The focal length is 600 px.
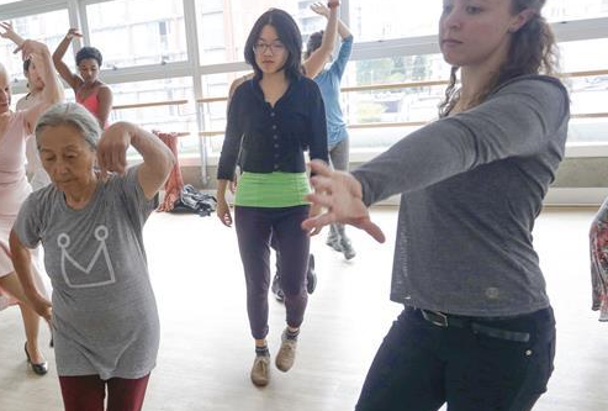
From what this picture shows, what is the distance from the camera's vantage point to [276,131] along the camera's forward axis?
8.42 ft

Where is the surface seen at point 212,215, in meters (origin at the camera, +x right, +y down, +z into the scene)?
(-0.92, 0.10, 6.04)

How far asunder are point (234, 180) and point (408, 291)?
1844 mm

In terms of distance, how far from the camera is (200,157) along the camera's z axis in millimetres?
6740

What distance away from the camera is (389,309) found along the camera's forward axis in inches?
141

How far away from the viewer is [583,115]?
5428 mm

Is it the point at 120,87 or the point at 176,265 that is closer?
the point at 176,265

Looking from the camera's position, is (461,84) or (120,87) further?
(120,87)

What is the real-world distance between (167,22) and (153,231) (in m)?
2.51

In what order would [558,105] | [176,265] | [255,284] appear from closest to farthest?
[558,105], [255,284], [176,265]

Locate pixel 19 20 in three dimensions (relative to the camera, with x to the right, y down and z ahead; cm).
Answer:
(-351, -229, 729)

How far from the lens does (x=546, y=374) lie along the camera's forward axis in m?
1.31

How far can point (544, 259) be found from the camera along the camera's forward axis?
4214 mm

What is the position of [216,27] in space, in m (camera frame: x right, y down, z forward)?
(-0.94, -1.86, 6.54)

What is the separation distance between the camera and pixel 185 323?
3.48 metres

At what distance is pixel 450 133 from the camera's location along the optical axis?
3.36ft

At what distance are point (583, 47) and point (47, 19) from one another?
568 cm

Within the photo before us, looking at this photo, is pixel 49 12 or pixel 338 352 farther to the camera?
pixel 49 12

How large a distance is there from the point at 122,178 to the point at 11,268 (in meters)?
1.40

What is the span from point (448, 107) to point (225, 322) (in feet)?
7.81

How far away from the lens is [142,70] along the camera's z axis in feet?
22.5

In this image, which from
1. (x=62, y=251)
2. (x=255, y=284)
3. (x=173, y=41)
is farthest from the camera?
(x=173, y=41)

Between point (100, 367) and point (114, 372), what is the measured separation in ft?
0.16
